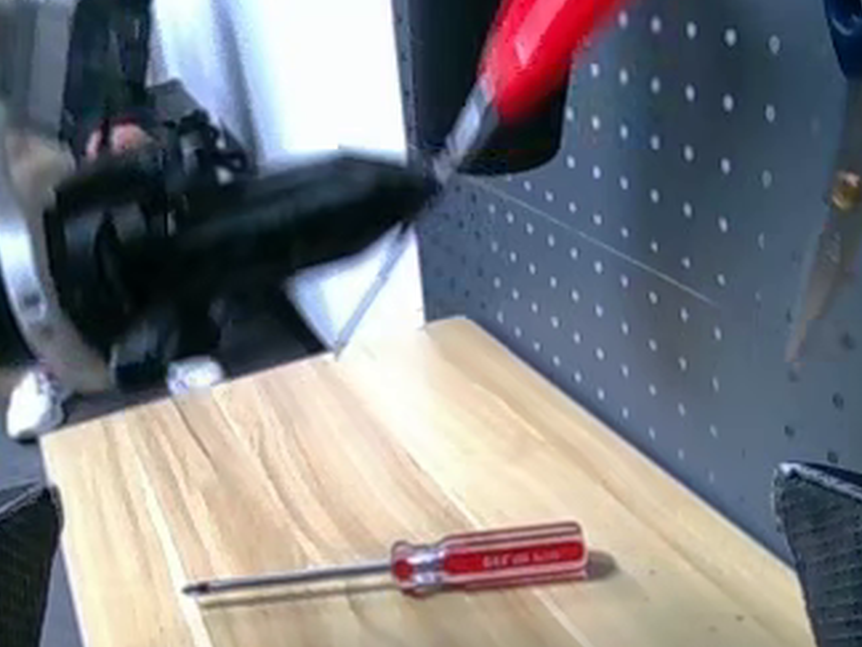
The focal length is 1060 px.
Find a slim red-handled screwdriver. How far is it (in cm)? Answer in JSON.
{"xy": [512, 555], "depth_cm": 46.1}
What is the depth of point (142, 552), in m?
0.53
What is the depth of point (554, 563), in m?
0.46
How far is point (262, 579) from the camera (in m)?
0.48
